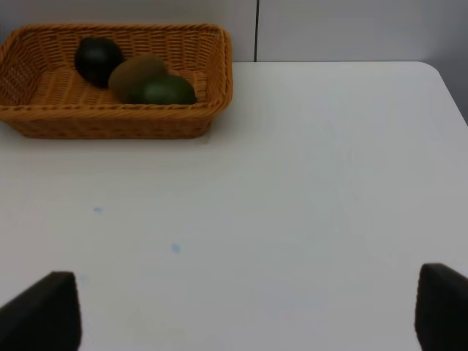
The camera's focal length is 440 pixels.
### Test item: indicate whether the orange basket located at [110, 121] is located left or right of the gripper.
Left.

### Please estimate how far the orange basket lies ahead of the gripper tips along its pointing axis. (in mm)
402 mm.

